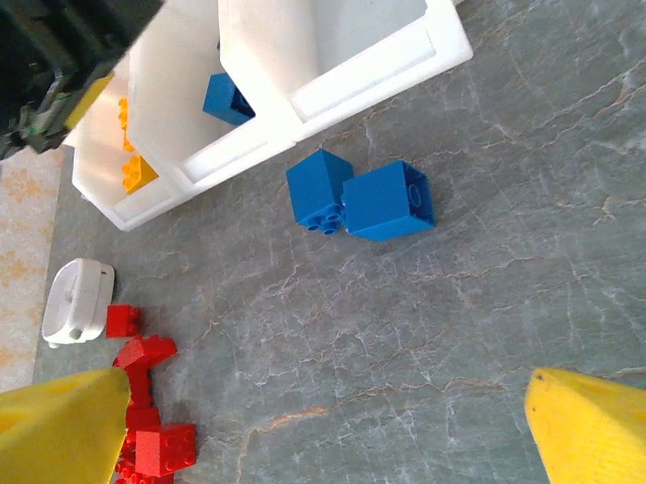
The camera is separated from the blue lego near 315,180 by 24.1 centimetres.
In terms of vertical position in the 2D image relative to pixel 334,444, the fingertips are further up.
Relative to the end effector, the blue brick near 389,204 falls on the right.
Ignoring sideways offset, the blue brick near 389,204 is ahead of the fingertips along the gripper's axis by 12.5 centimetres.
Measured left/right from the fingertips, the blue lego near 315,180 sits 0.8 centimetres left.
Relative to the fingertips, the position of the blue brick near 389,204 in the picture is higher.
